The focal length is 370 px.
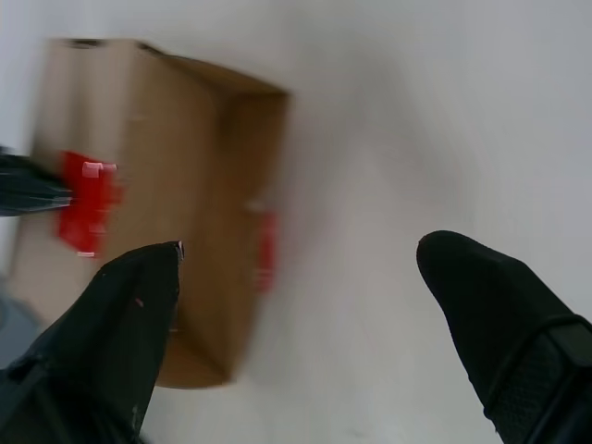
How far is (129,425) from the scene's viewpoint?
6.6 centimetres

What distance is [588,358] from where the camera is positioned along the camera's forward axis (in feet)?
0.180

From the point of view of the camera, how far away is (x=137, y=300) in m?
0.069

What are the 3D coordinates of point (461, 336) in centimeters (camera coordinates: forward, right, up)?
(8.3, 3.9, -2.6)

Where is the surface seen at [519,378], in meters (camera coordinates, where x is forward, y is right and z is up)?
(0.064, 0.041, -0.028)

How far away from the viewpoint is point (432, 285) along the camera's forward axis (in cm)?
9.7

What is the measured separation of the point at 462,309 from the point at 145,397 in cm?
7.0

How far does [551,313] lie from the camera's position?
63mm

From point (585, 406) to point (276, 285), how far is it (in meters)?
0.163

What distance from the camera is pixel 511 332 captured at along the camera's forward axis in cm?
6.6

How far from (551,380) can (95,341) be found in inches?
2.86

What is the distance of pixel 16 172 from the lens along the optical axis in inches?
5.76

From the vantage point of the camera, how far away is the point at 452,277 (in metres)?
0.086

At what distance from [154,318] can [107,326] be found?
0.018 meters

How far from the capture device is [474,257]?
7.8 centimetres

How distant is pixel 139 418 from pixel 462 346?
0.070 metres

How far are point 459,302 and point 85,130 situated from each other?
15.9 centimetres

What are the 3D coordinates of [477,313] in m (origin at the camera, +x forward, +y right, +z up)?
(0.076, 0.039, -0.019)
